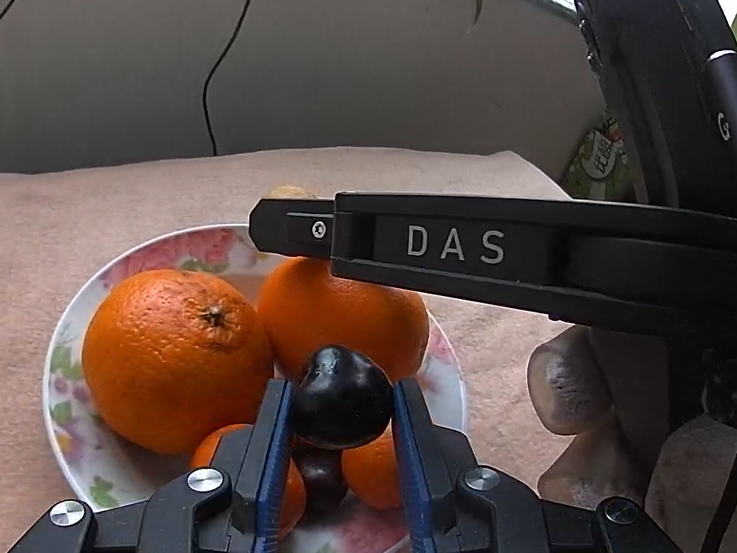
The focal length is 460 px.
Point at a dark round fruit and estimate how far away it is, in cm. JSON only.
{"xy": [342, 406], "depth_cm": 10.8}
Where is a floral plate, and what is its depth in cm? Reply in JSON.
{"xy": [108, 470], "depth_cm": 14.0}
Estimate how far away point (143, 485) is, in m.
0.144
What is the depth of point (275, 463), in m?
0.089
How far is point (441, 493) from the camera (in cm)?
7.7
